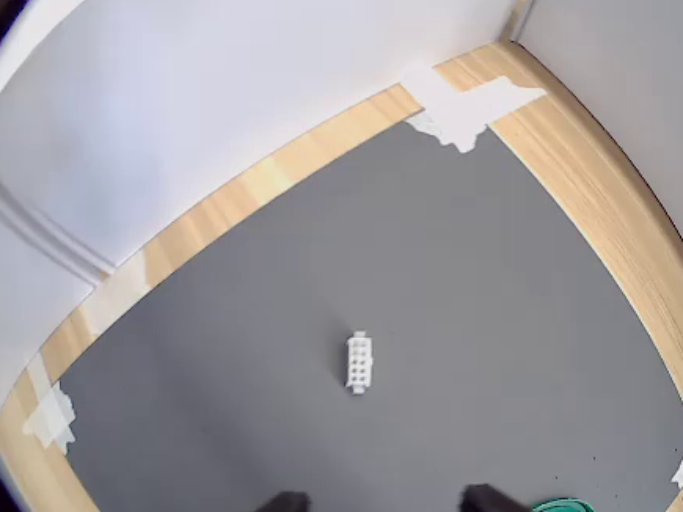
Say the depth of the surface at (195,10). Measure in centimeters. 13.1 centimeters or so.
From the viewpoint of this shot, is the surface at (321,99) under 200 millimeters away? no
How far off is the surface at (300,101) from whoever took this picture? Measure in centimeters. 24.3 centimeters.
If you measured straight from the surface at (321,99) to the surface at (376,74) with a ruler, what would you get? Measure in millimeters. Around 42 millimeters, point to point.
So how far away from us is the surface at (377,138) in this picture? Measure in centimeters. About 27.6 centimeters from the camera.
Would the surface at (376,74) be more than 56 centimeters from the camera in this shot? no
